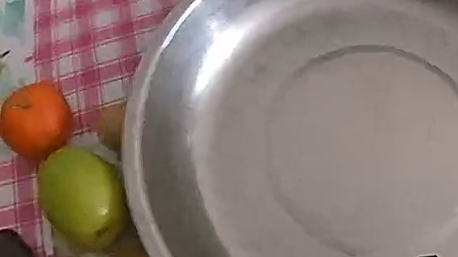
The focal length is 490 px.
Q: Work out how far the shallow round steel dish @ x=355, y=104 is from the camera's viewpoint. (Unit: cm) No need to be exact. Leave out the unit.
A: 24
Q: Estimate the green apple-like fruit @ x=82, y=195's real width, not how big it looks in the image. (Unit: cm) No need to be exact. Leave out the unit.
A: 5
